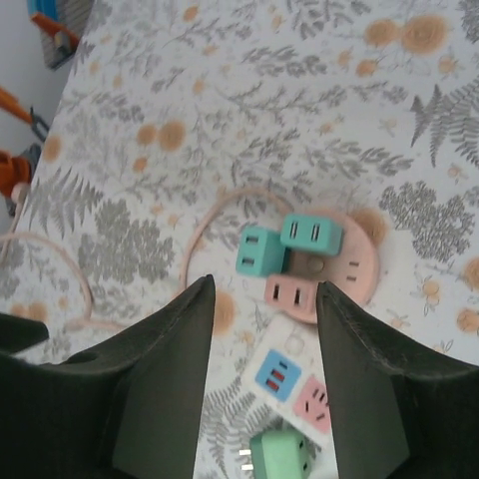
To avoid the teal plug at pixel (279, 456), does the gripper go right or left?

Left.

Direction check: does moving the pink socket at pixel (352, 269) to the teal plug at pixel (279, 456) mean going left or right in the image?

Left.

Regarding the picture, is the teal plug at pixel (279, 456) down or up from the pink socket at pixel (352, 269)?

Down.

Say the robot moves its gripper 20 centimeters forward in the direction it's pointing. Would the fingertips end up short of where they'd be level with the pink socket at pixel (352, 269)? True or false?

False.

